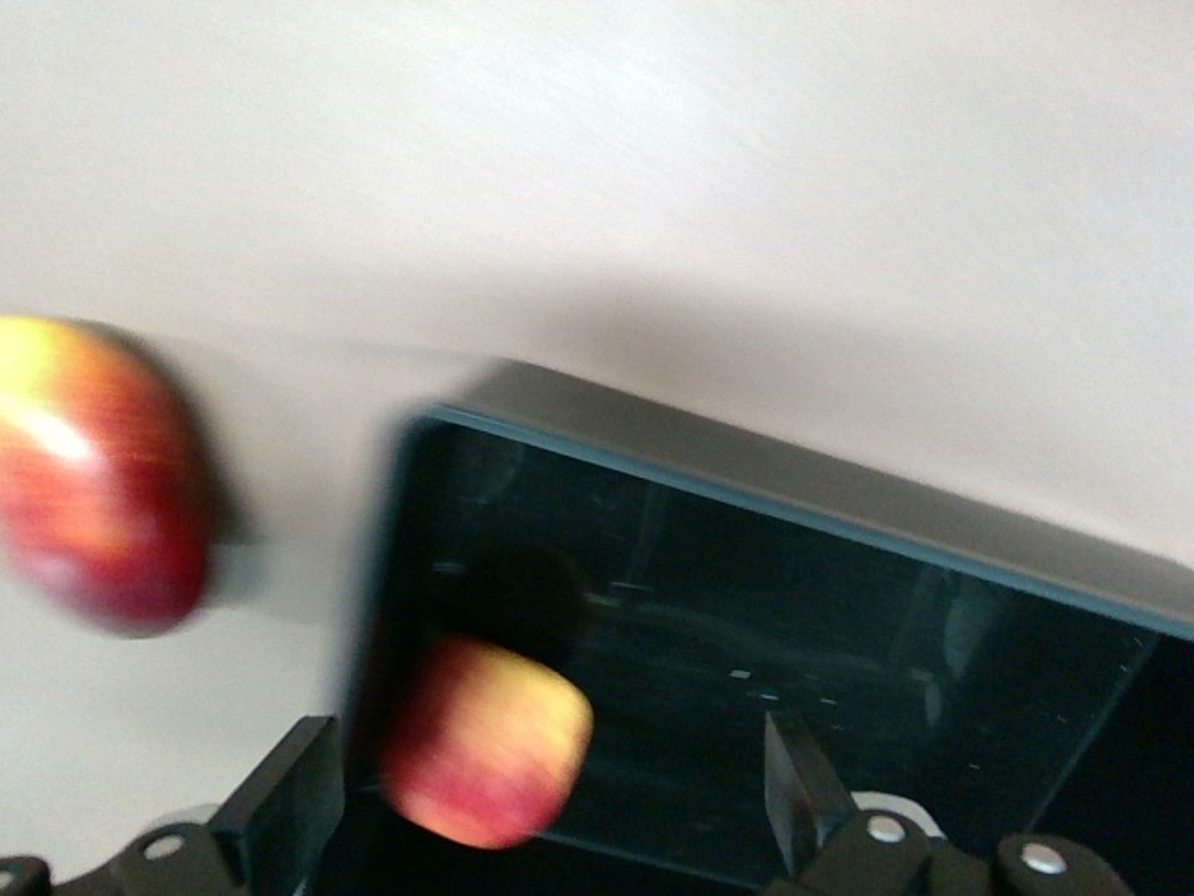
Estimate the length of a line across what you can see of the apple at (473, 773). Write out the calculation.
Actual size ~ 7.2 cm
Opposite edges: (442, 836), (531, 659)
Apparent size = sqrt((531 - 442)**2 + (836 - 659)**2) = 198 px
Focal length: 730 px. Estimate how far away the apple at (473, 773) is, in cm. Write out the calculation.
Depth = focal length * actual size / apparent size = 730 * 7.2 / 198 = 26.5 cm
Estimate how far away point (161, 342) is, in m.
0.273
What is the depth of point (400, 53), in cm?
23.7
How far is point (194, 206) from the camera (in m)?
0.256
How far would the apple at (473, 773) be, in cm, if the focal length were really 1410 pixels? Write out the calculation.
Depth = focal length * actual size / apparent size = 1410 * 7.2 / 198 = 51.3 cm
